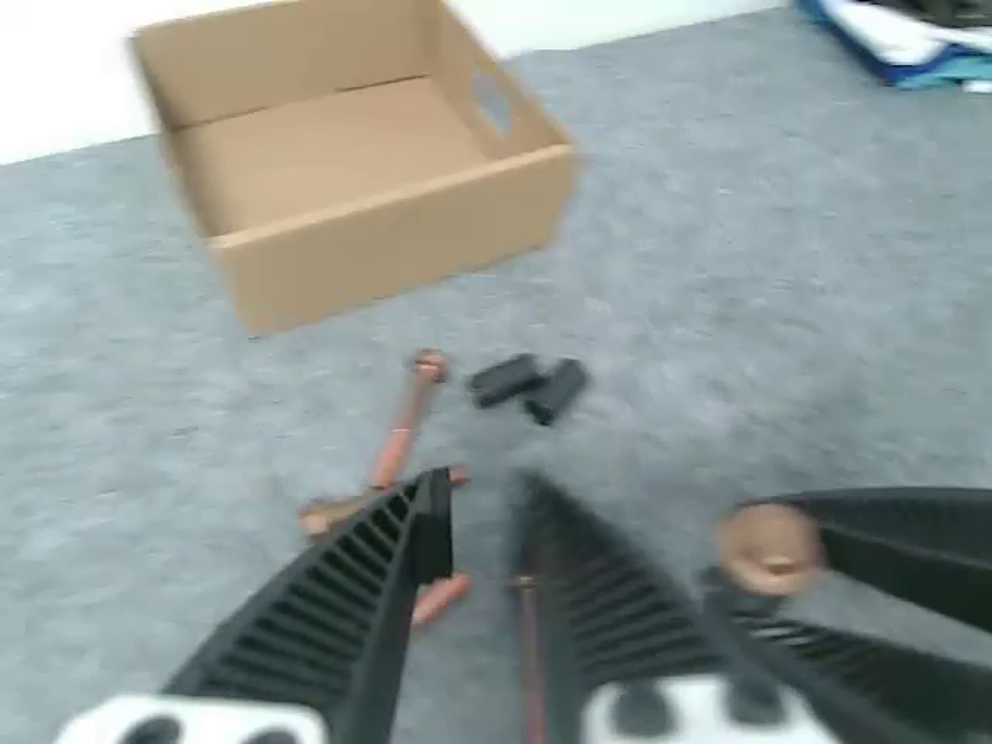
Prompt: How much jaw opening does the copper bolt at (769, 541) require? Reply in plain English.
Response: To fit around the copper bolt at (769, 541), the fingers should spread 2.1 cm.

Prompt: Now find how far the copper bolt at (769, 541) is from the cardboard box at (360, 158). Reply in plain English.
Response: The copper bolt at (769, 541) lies at a distance from the cardboard box at (360, 158) of about 37.3 cm.

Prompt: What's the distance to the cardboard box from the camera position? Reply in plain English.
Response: From the viewpoint of this photo, the cardboard box is 44.5 cm away.

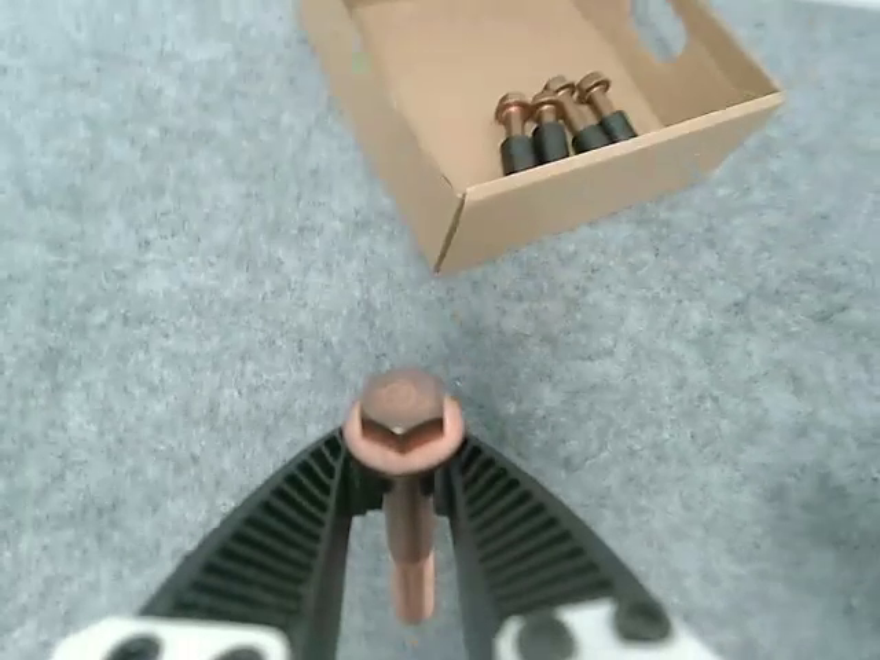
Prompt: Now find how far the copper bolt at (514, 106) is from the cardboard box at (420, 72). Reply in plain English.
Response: The copper bolt at (514, 106) lies at a distance from the cardboard box at (420, 72) of about 6.0 cm.

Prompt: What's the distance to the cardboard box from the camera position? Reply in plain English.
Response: From the viewpoint of this photo, the cardboard box is 36.0 cm away.

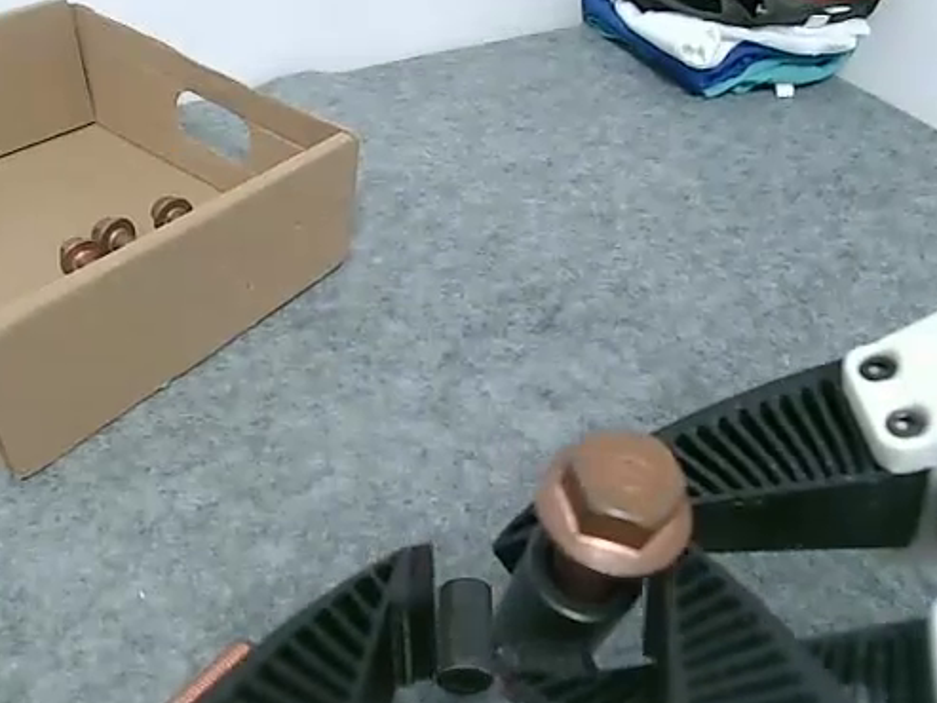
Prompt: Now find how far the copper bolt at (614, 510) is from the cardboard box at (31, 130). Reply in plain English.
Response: The copper bolt at (614, 510) lies at a distance from the cardboard box at (31, 130) of about 45.1 cm.

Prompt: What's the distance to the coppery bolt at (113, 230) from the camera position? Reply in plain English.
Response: From the viewpoint of this photo, the coppery bolt at (113, 230) is 38.6 cm away.

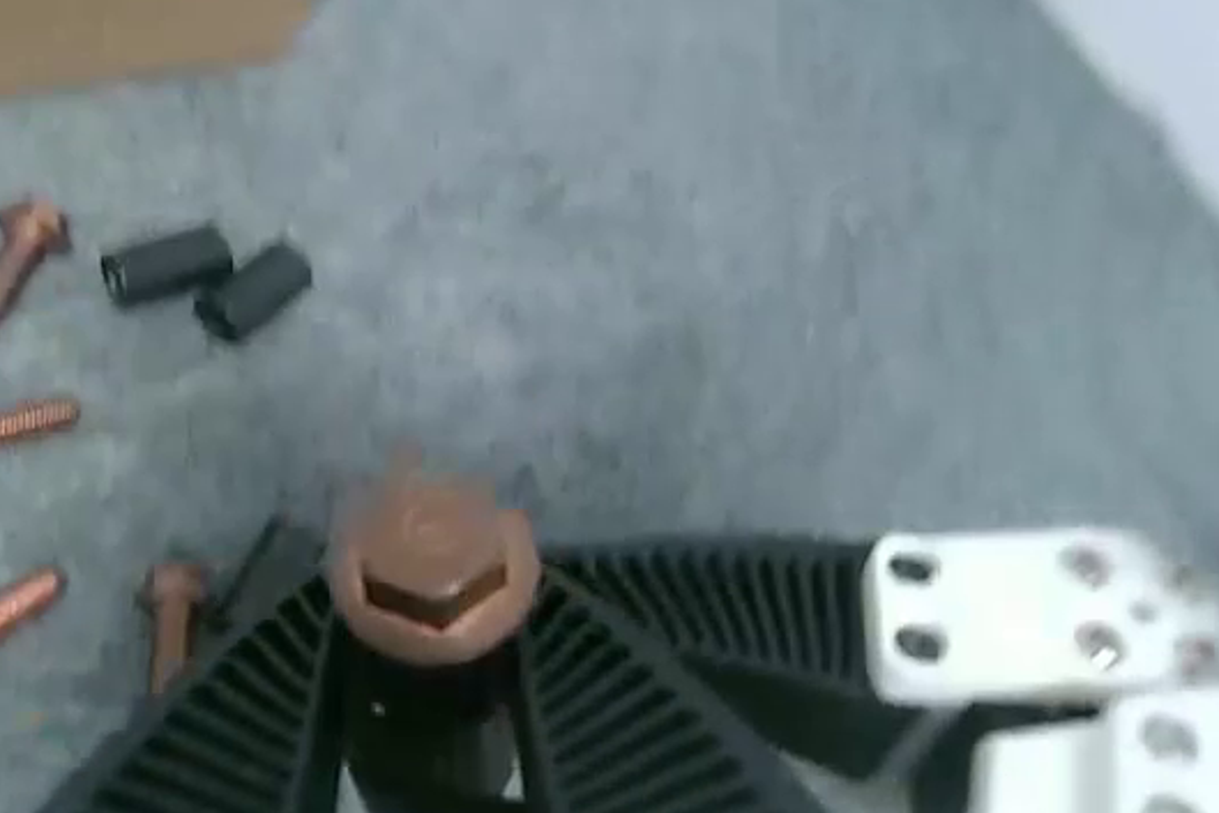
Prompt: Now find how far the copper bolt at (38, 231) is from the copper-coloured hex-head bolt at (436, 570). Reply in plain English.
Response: The copper bolt at (38, 231) lies at a distance from the copper-coloured hex-head bolt at (436, 570) of about 22.9 cm.

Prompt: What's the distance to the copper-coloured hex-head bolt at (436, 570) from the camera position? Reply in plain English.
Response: From the viewpoint of this photo, the copper-coloured hex-head bolt at (436, 570) is 11.0 cm away.

